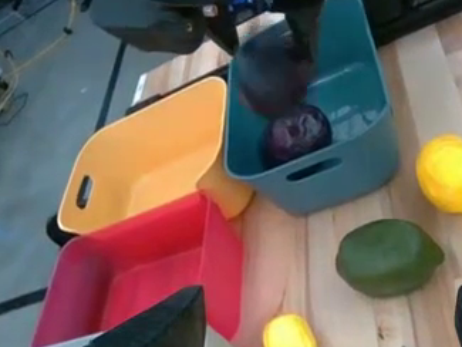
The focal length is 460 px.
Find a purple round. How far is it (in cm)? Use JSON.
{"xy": [296, 132], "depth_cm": 41.7}
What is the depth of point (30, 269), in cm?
229.5
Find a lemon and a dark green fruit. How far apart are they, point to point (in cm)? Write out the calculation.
Lemon: at (452, 172), depth ≈ 32.8 cm
Dark green fruit: at (390, 255), depth ≈ 31.8 cm
Offset across the image ≈ 7.5 cm
Depth offset = 32.8 - 31.8 = 1.0 cm
Distance = √(offset across the image² + depth offset²) = √(7.5² + 1.0²) = 7.6 cm
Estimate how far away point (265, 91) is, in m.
0.325
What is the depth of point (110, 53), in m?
3.340
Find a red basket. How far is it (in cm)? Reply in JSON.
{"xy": [135, 275], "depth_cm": 49.2}
